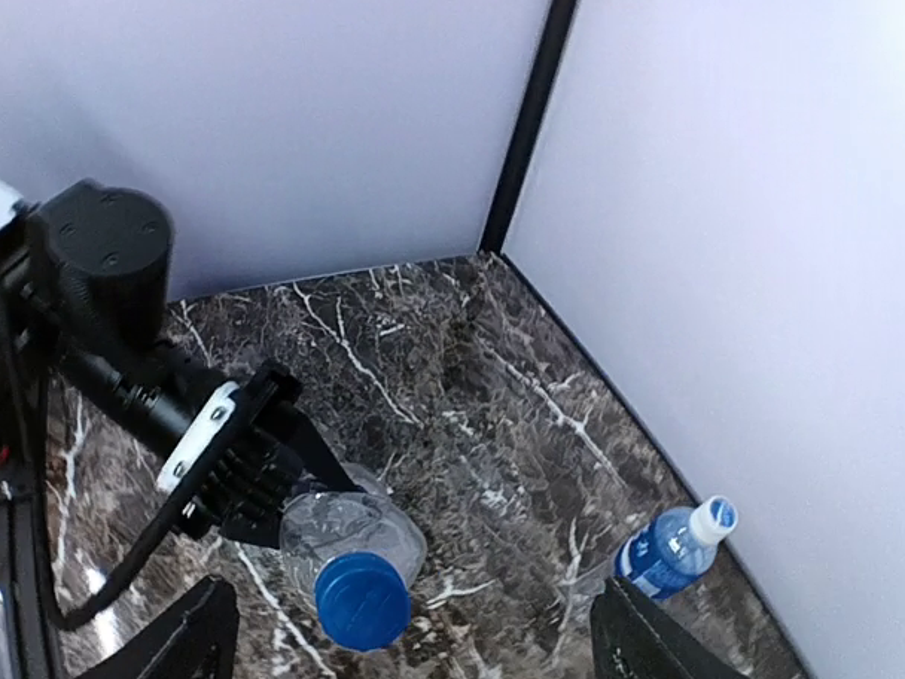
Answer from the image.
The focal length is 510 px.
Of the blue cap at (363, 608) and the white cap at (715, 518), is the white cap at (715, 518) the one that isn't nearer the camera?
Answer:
Yes.
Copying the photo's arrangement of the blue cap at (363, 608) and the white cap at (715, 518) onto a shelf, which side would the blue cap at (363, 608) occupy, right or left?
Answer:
Left.
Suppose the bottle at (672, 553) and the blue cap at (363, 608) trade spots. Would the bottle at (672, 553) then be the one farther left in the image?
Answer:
Yes.
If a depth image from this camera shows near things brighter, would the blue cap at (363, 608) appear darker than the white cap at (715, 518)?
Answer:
No.
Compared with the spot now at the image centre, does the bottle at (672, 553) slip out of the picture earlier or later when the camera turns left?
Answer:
Earlier.
